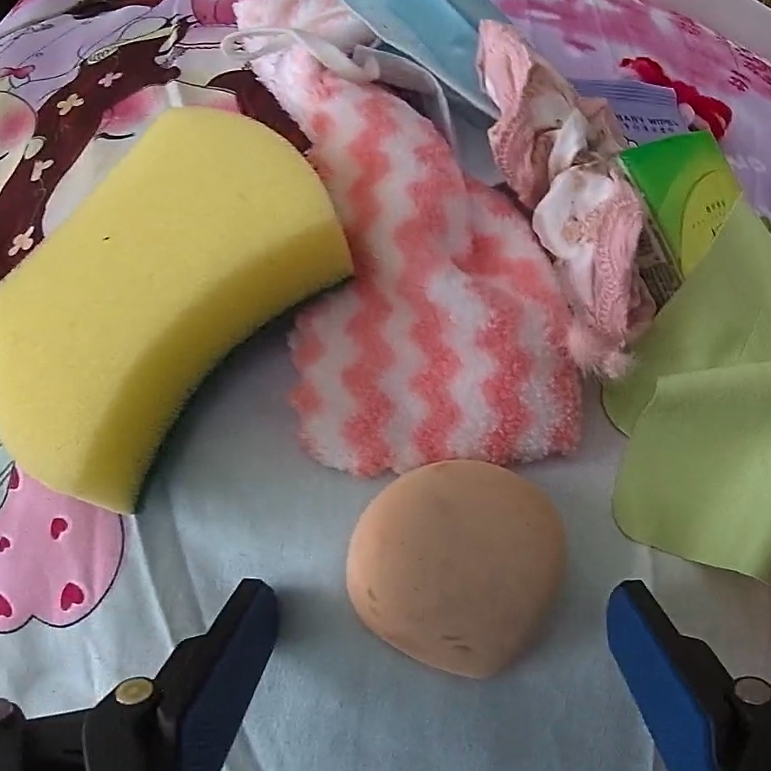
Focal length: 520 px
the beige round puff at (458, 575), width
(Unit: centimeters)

4.8

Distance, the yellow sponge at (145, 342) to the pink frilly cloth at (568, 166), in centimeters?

10.7

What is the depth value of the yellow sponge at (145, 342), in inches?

3.6

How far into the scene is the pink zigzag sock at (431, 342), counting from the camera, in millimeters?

122

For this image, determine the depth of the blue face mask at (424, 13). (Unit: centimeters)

11.6

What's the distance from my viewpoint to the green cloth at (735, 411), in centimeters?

12.3

